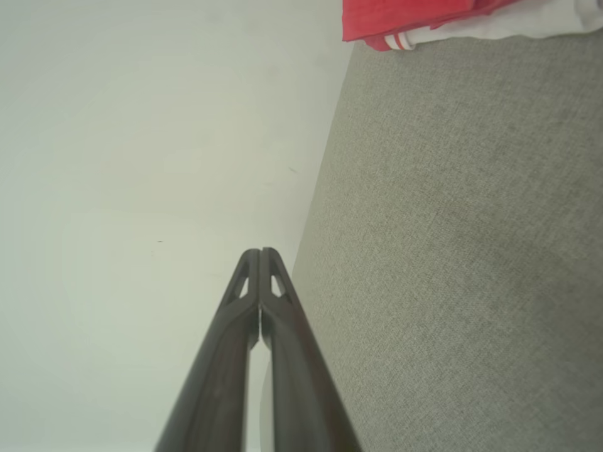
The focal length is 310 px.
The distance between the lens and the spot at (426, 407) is 185 mm.
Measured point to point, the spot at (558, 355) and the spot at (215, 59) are 497 mm apart.
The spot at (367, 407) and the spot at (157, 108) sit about 467 mm from each other.
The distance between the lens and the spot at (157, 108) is 452 mm.
